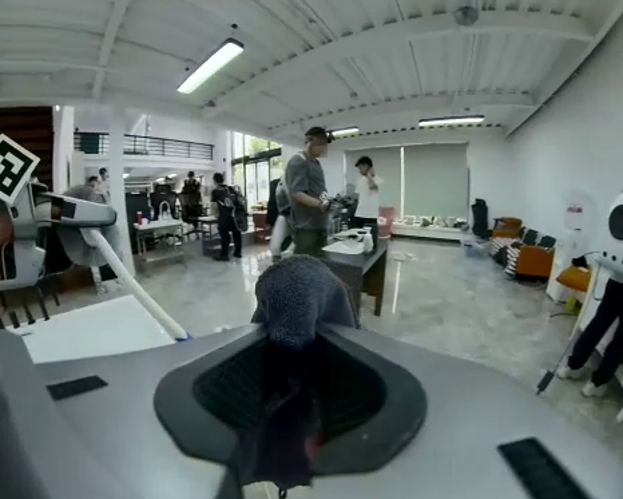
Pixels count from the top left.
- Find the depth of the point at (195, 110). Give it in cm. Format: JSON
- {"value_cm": 281.5}
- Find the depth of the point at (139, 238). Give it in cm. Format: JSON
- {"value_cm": 262.2}
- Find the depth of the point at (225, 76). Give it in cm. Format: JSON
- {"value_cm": 205.6}
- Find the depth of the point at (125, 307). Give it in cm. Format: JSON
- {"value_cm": 87.2}
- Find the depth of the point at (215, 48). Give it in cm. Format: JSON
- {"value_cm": 121.8}
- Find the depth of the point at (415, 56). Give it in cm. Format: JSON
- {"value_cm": 169.7}
